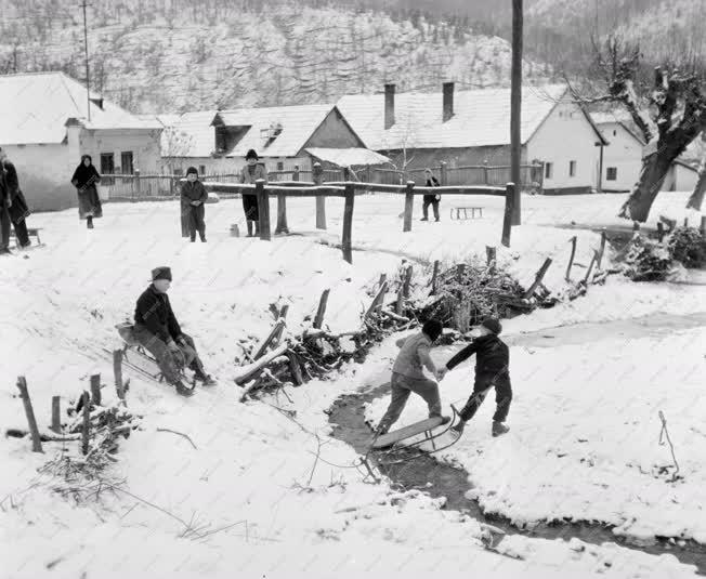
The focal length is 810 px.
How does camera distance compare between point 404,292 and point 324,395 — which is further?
point 404,292

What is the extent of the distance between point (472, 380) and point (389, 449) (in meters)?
2.27

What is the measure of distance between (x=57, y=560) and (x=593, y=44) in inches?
972

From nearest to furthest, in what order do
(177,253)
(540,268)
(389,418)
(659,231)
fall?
(389,418) < (177,253) < (540,268) < (659,231)

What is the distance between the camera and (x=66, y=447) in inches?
273

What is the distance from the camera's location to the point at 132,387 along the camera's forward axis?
8.30 m

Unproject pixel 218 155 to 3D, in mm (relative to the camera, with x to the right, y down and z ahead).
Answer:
(-7621, -7591, 45688)

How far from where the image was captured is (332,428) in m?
9.98

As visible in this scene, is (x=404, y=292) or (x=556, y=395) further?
(x=404, y=292)

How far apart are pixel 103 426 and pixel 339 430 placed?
342cm

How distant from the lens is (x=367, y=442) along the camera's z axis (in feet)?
31.3

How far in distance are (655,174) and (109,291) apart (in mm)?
18289

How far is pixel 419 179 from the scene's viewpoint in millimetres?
42906

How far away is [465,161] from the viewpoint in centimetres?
4316

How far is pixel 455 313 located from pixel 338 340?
3.34m

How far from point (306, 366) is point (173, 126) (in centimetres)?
4106

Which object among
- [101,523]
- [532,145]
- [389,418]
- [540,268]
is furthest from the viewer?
[532,145]

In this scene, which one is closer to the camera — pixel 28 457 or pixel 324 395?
pixel 28 457

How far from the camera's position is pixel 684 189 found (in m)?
49.5

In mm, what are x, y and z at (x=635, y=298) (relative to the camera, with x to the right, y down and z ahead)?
(5994, 184, 17172)

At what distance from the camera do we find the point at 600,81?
28.2 metres

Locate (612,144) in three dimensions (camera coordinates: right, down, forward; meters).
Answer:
(15.90, -8.90, 49.56)

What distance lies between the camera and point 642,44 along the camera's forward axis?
27.7m
